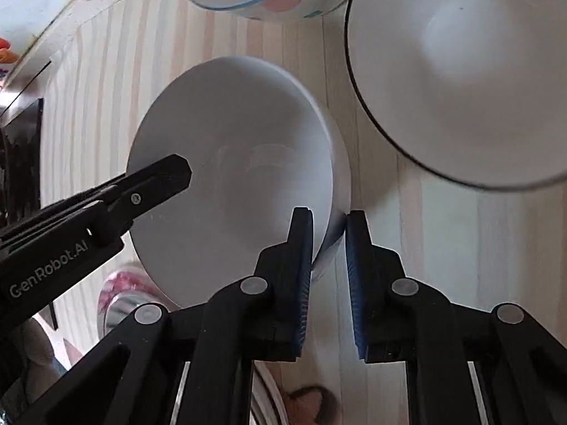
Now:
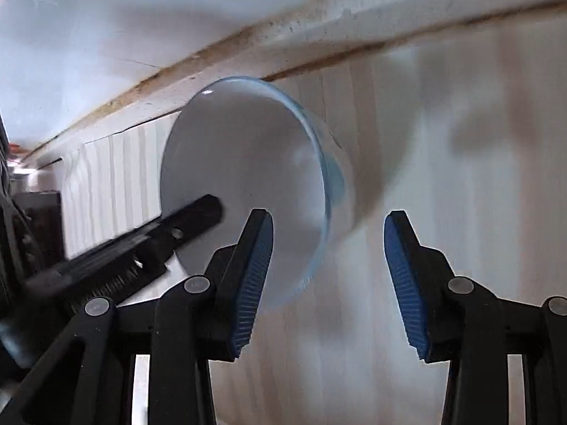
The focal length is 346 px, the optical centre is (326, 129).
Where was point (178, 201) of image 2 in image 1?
moved
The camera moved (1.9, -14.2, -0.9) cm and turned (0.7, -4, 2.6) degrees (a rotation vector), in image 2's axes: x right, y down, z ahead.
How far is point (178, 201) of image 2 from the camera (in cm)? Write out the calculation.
Match in image 1: it moved, so can't triangulate
Depth ≈ 17.1 cm
